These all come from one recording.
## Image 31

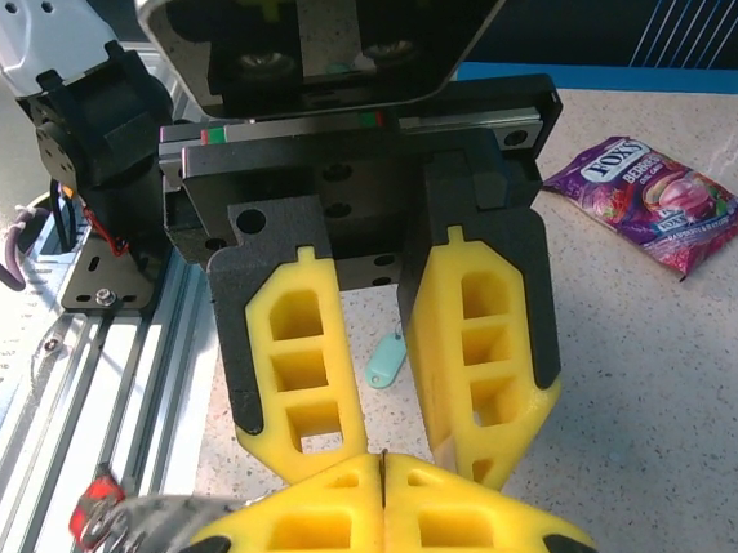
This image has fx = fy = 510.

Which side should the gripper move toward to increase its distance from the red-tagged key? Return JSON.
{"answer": "right"}
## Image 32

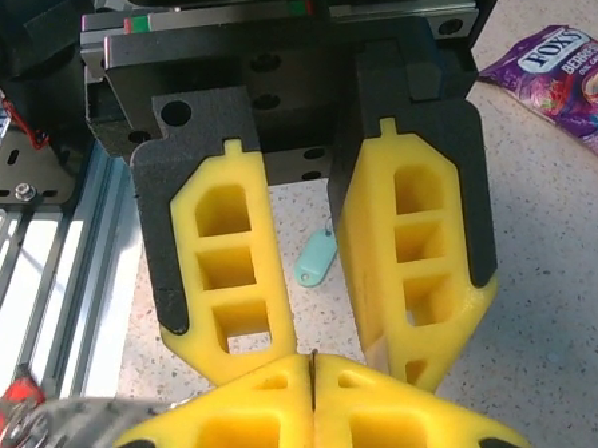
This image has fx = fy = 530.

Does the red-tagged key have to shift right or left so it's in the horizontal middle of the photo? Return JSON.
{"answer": "right"}
